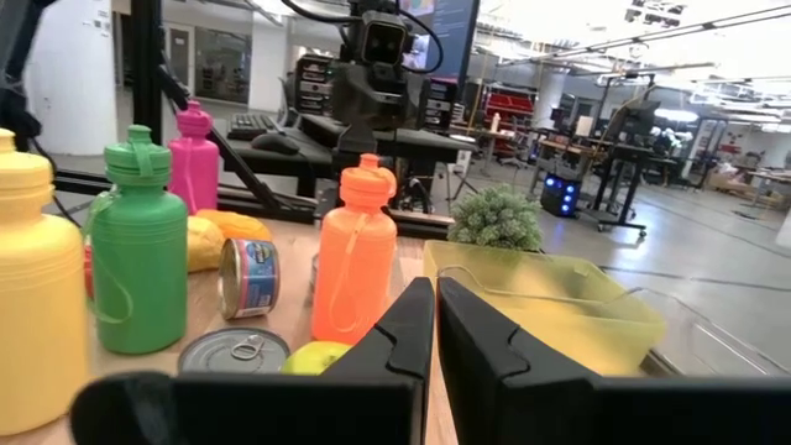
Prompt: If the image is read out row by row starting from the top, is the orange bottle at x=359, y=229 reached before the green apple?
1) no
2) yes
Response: 2

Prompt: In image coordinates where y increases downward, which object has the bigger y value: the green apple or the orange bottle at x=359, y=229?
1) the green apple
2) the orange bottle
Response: 1

